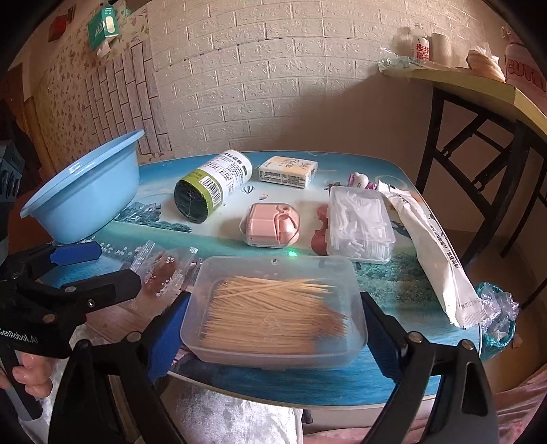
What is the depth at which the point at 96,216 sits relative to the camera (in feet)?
0.650

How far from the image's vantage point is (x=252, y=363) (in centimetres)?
9.5

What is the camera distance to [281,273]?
12.8cm

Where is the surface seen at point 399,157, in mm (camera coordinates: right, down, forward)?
(486, -301, 669)

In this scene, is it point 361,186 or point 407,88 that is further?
point 407,88

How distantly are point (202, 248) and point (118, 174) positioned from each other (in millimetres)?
171

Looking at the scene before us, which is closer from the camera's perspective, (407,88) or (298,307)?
(298,307)

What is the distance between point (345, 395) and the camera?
8.3cm

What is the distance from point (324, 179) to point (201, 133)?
72.2cm

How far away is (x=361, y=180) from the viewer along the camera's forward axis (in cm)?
21.9

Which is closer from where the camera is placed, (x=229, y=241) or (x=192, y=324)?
(x=192, y=324)

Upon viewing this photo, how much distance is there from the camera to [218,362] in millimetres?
100

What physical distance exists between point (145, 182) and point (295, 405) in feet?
1.286

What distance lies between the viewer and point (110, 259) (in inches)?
6.88

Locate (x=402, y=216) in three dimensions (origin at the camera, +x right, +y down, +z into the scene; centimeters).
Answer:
(12.0, -1.7, 16.8)

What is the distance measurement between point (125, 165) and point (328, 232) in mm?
270

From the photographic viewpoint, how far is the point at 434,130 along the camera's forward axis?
0.464m
